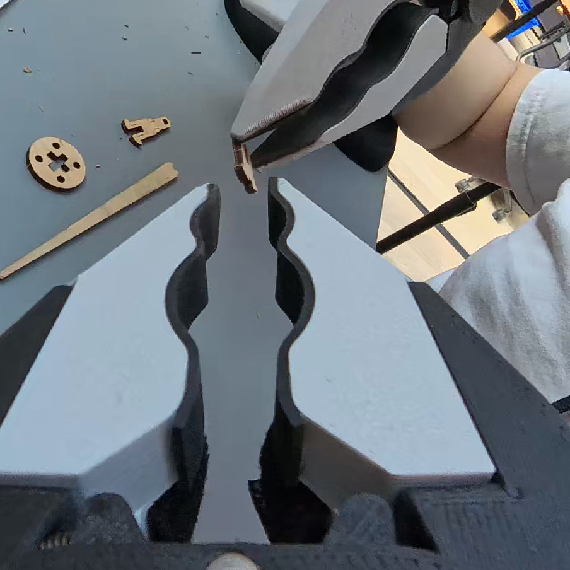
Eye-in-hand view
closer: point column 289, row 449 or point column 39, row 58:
Point column 289, row 449
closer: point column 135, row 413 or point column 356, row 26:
Point column 135, row 413
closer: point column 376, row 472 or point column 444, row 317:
Point column 376, row 472
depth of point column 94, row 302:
90 mm
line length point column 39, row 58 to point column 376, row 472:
225 mm
